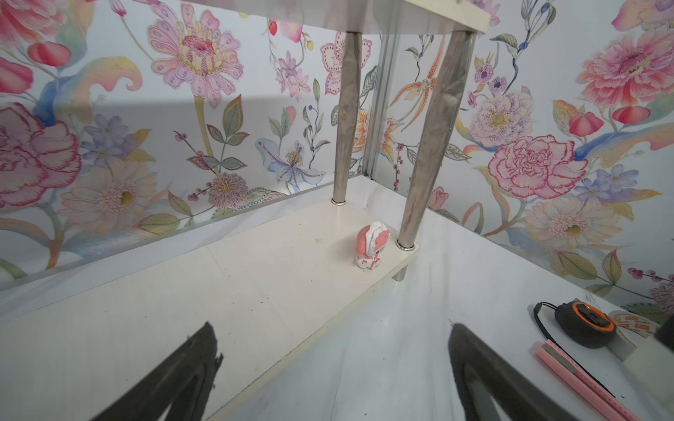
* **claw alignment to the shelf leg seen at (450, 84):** Right 136 mm, then up 82 mm
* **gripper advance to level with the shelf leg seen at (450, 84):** 233 mm
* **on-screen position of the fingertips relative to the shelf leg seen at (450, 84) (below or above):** Below
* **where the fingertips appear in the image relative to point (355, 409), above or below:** Above
